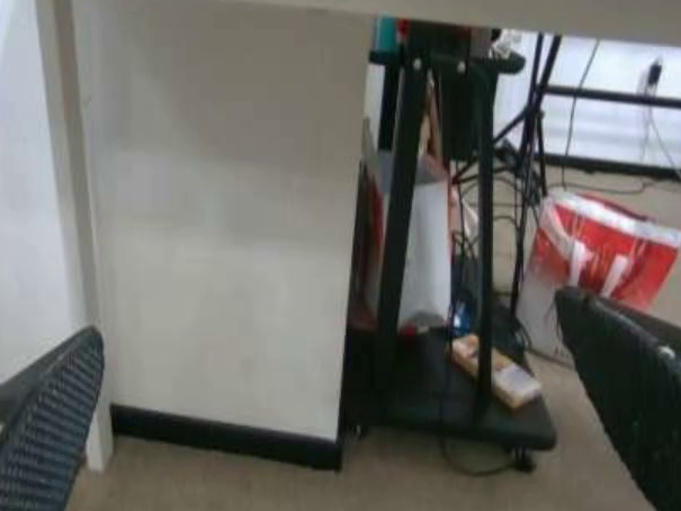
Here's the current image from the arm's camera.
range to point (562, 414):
123.8 cm
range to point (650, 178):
292.6 cm
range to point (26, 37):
79.2 cm
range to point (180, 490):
91.5 cm
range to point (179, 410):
98.3 cm
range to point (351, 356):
115.7 cm
